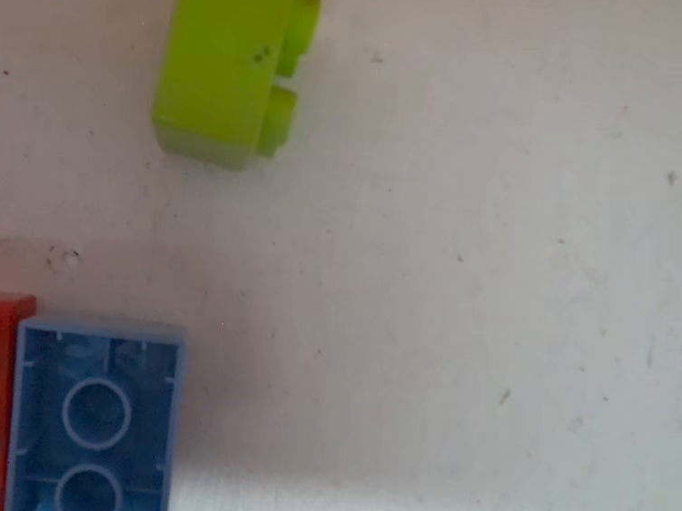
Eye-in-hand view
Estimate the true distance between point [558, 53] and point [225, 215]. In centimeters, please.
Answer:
Around 8.1 centimeters.
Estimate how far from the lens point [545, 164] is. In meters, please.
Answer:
Close to 0.153 meters.
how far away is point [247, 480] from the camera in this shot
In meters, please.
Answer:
About 0.138 meters.
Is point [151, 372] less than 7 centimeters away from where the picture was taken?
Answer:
no
